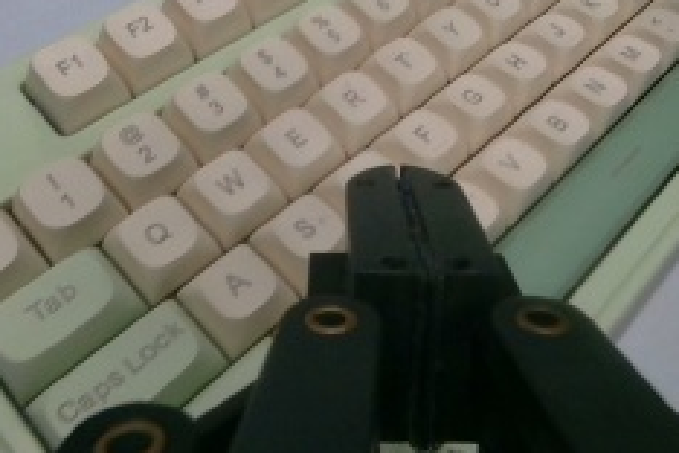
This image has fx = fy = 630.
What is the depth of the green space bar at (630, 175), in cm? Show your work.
True size ≈ 1.8 cm
Opposite edges: (599, 143), (652, 197)
Size in pixels = sqrt((652 - 599)^2 + (197 - 143)^2) = 76 px
Depth = focal length * true size / size in pixels = 630 * 1.8 / 76 = 14.9 cm
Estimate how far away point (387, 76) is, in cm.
15.9
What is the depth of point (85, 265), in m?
0.122
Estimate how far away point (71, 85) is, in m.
0.141
